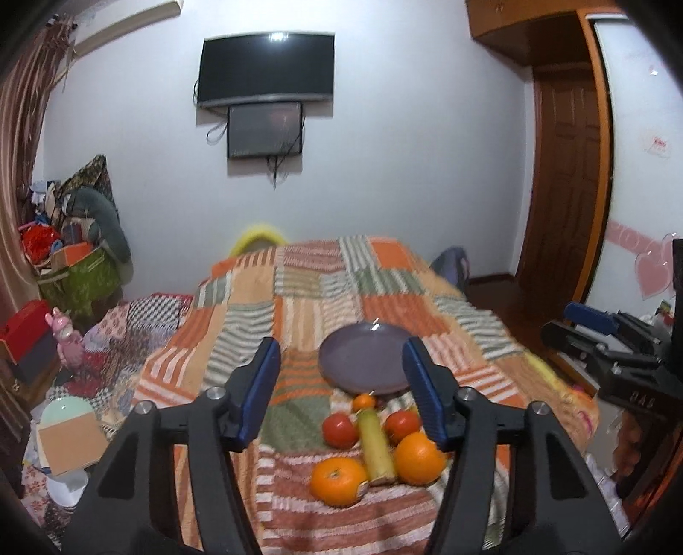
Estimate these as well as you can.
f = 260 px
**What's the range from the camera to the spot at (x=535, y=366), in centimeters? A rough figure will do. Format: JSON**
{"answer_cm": 41}

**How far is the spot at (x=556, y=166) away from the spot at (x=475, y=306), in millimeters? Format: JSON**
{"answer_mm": 1327}

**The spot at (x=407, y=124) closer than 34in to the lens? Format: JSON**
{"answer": false}

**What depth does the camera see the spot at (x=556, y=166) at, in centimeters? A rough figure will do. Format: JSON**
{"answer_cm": 140}

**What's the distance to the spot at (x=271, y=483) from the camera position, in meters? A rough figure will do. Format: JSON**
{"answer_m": 0.22}

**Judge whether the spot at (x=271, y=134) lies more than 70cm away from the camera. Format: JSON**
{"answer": true}

